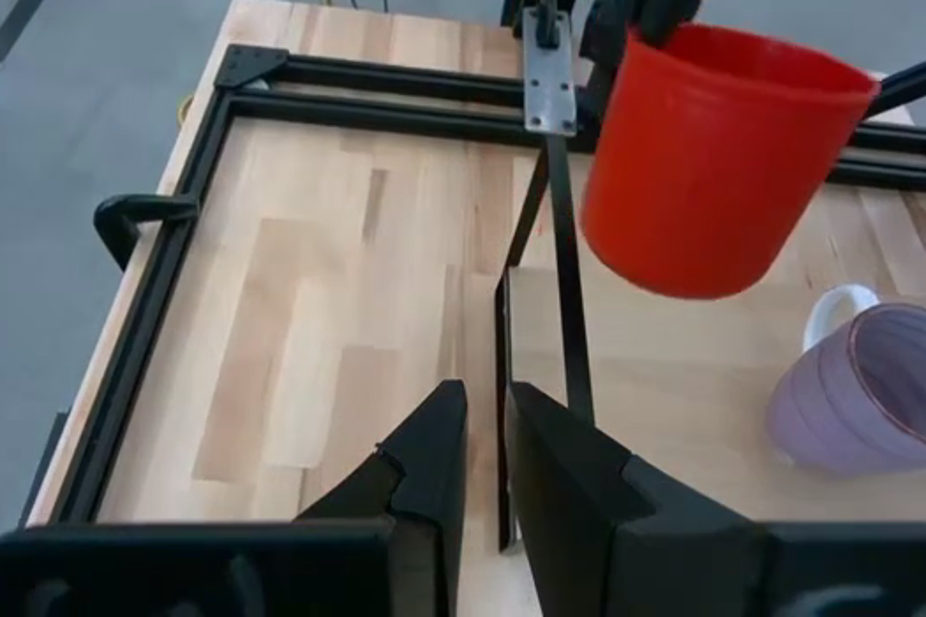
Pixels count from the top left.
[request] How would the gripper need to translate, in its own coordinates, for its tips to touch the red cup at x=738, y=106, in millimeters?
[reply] right by 86, then up by 53, then forward by 94
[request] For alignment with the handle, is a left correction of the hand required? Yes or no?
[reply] No.
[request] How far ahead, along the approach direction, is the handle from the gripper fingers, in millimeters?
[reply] 254
